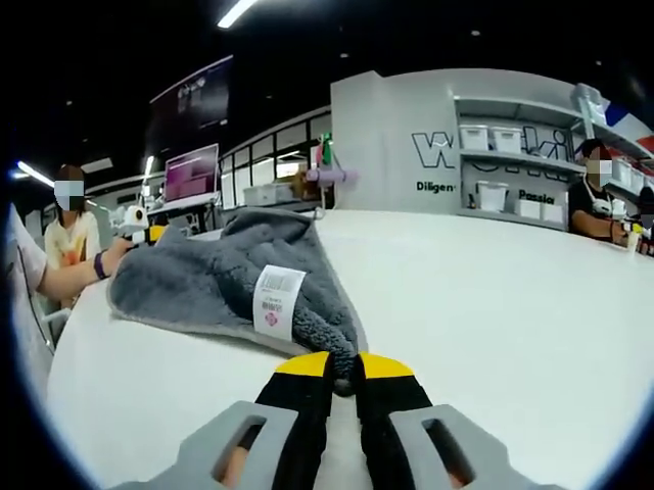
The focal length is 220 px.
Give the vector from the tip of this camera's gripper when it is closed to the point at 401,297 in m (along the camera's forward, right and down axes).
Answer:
(0.086, 0.052, -0.013)

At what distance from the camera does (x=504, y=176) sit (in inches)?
71.70

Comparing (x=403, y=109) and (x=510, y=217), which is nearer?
(x=510, y=217)

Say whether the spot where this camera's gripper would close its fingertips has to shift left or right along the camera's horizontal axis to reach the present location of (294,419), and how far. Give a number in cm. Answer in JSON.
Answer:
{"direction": "left", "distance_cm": 2.7}

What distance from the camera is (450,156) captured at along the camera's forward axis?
2157mm

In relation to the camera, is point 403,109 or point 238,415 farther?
point 403,109

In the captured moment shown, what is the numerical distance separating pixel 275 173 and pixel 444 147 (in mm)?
3686

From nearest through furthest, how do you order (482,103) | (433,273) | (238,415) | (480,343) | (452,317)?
(238,415), (480,343), (452,317), (433,273), (482,103)

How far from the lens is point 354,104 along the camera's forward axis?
245.3 cm

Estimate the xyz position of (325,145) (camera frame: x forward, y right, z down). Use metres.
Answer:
(2.499, -0.180, -1.418)

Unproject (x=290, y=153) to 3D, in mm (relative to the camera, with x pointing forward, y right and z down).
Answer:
(4167, -1042, -2199)

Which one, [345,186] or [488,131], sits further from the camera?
[345,186]

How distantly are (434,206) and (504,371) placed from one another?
2684mm

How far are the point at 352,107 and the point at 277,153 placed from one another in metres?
2.490

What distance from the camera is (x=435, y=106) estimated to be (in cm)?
203.4

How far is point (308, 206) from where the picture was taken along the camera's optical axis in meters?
2.754

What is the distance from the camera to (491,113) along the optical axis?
154.3 cm

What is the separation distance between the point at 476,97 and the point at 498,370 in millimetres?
2300

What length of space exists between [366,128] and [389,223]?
245.1 centimetres

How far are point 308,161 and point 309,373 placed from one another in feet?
14.472

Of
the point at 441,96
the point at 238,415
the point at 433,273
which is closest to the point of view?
the point at 238,415

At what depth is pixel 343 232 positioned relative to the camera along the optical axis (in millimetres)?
549

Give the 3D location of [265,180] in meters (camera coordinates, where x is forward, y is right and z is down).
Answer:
(4.817, -1.810, -1.860)

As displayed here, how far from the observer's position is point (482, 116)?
66.30 inches

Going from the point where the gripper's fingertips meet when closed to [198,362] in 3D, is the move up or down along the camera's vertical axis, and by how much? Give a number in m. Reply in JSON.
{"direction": "down", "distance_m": 0.023}

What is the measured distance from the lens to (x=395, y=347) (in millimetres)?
141

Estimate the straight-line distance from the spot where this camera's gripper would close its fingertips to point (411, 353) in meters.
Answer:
0.040
